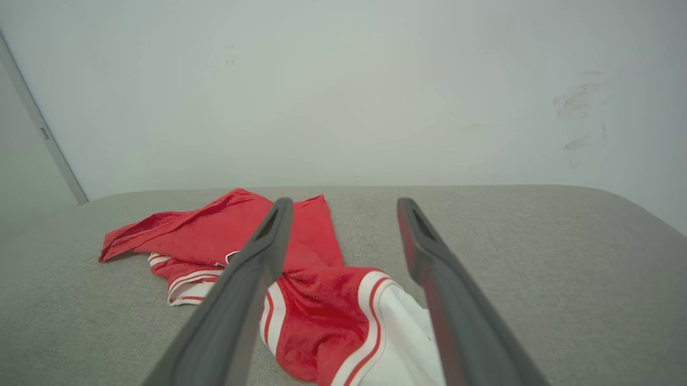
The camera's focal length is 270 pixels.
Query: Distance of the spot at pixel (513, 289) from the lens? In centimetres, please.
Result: 24.7cm.
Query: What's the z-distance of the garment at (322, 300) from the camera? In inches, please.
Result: 8.6in.
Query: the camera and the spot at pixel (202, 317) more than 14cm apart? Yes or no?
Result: No.
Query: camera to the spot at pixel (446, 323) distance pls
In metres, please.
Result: 0.064m.
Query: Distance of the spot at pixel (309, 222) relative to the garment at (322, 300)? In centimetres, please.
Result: 16.3cm.
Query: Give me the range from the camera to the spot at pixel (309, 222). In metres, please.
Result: 0.371m.
